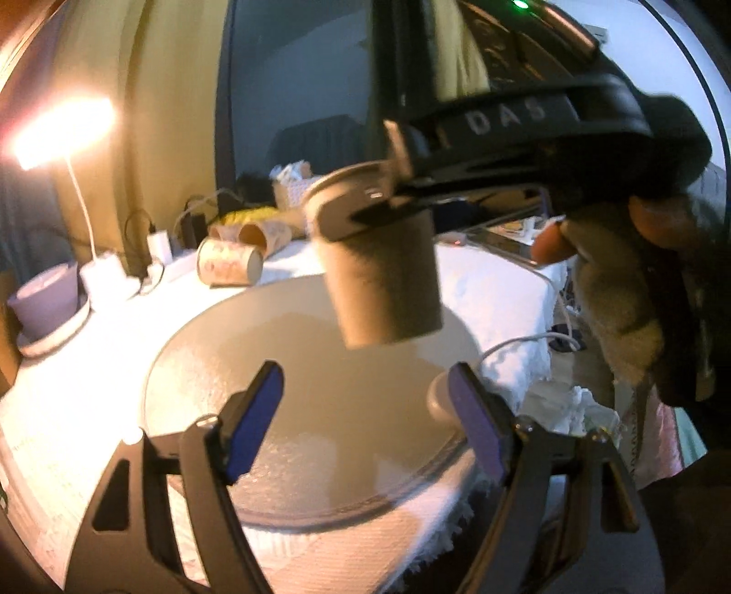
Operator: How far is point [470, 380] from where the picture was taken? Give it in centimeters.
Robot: Depth: 10.0 centimeters.
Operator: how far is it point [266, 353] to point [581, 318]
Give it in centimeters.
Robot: My estimate is 194.5 centimeters.
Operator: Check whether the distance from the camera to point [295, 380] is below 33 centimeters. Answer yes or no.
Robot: yes
